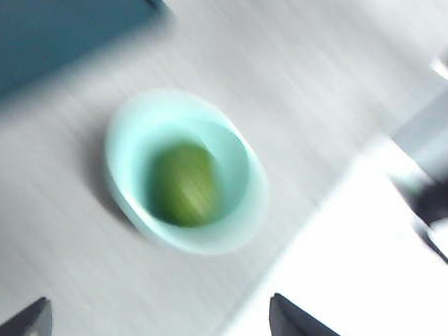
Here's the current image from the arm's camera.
left or right from the fingertips to the avocado: right
lateral correction for the teal bowl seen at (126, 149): 3 centimetres to the left
end effector to the teal bowl axial: 25 centimetres
end effector approach offset of the avocado: 22 centimetres
